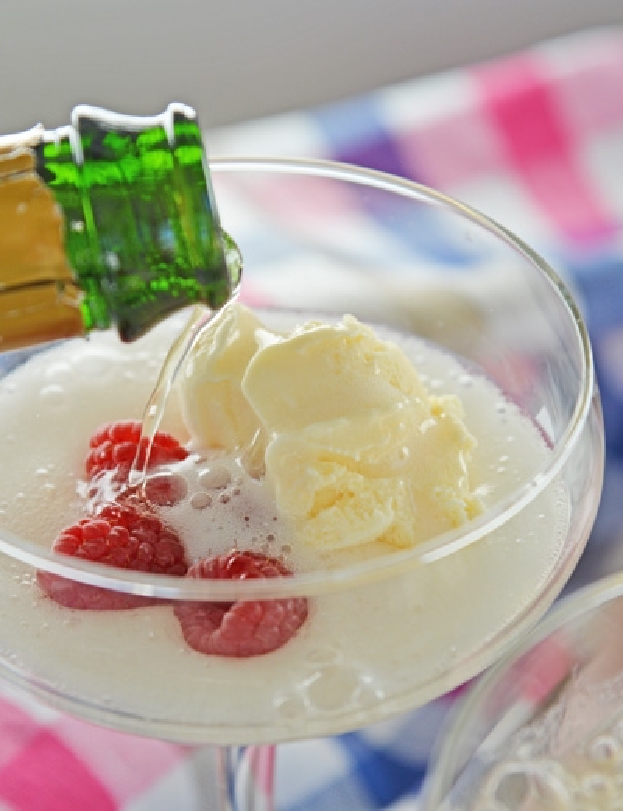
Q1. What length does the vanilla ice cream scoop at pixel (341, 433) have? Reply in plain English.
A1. Lengthwise, the vanilla ice cream scoop at pixel (341, 433) comes in at around 1.9in.

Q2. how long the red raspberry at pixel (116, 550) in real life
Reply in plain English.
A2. Taking its longest dimension, the red raspberry at pixel (116, 550) measures about 0.8in.

